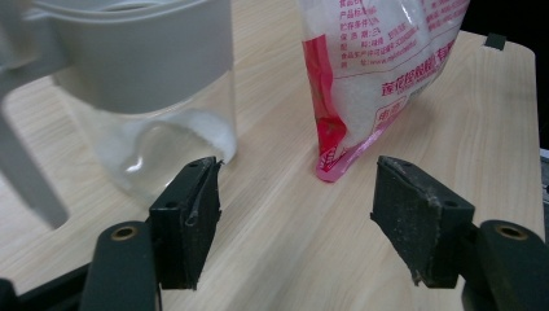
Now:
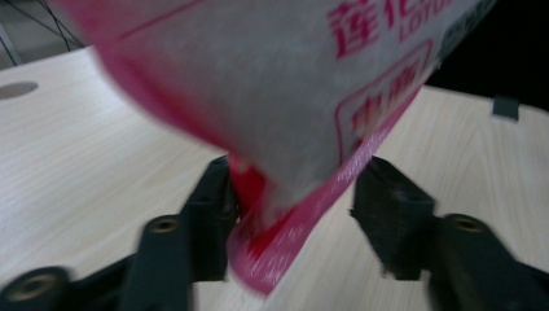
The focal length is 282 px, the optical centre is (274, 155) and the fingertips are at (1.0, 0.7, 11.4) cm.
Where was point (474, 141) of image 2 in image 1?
[467, 60]
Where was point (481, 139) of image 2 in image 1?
[472, 59]
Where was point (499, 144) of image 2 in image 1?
[484, 63]
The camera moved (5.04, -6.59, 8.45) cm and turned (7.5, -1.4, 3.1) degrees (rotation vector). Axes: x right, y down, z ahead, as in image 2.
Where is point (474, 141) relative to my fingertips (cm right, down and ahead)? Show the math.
Same point in image 1: (467, 60)
Lens distortion: small
Without the rotation = (467, 60) rotated by (-7.5, 1.4, -3.1) degrees = (466, 88)
Disparity in y = 88 - 141 = -53 px
Pixels from centre = 88 - 155 = -67 px
Depth = (focal length × move down - pixels from centre × move ahead) / disparity = (282 × (-6.59) - (-67) × 8.45) / (-53) = (-1858.38 - (-566.15)) / (-53) = -1292.23 / (-53) = 24.4 cm
Right of the camera ≈ 17.5 cm
Down from the camera ≈ -1.2 cm
From the fingertips = (right, down, depth) - fingertips = (17.5, -1.2, 24.4) - (1.0, 0.7, 11.4) = (16.5, -1.9, 13.0) cm
Would closing now pinch that exact spot? no
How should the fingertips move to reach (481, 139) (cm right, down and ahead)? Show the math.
Same point in image 1: (472, 59)
Lens distortion: small
Without the rotation = (472, 59) rotated by (-7.5, 1.4, -3.1) degrees = (470, 87)
Disparity in y = 87 - 139 = -52 px
Pixels from centre = 87 - 155 = -68 px
Depth = (focal length × move down - pixels from centre × move ahead) / disparity = (282 × (-6.59) - (-68) × 8.45) / (-52) = (-1858.38 - (-574.6)) / (-52) = -1283.78 / (-52) = 24.7 cm
Right of the camera ≈ 18.3 cm
Down from the camera ≈ -1.5 cm
From the fingertips = (right, down, depth) - fingertips = (18.3, -1.5, 24.7) - (1.0, 0.7, 11.4) = (17.3, -2.2, 13.3) cm
Would closing now pinch that exact spot? no
